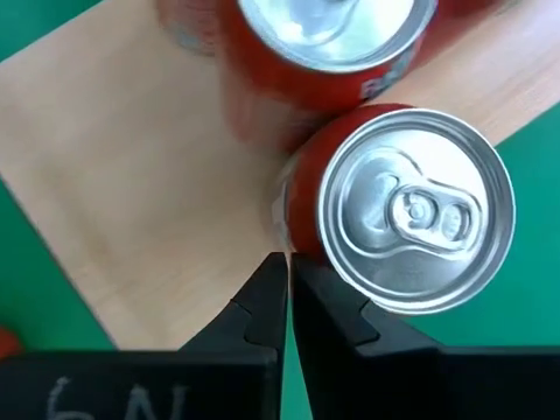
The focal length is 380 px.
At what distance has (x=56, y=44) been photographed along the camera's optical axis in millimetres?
204

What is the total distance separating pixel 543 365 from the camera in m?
0.037

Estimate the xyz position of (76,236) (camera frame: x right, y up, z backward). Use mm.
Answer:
(-114, -15, -206)

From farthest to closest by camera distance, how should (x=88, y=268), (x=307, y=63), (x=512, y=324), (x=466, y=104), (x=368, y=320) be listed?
(x=512, y=324), (x=466, y=104), (x=88, y=268), (x=307, y=63), (x=368, y=320)

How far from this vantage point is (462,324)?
11.17 inches

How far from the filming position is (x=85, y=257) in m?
0.207

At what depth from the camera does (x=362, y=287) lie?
107 millimetres

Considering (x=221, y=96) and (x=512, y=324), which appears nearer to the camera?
(x=221, y=96)

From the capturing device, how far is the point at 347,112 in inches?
4.68

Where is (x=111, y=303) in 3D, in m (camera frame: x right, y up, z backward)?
(-0.095, -0.053, -0.210)

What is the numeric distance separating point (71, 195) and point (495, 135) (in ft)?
0.834

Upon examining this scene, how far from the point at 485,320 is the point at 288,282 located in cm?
25.2

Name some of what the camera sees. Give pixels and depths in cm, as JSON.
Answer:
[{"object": "upright red can", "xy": [415, 210], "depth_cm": 11.0}]

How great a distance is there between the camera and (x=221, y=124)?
21.5 centimetres

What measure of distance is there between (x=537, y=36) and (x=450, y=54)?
0.057 meters

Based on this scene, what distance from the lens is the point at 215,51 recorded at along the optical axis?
205 mm

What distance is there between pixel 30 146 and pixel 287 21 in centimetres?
17.6

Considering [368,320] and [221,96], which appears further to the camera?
[221,96]
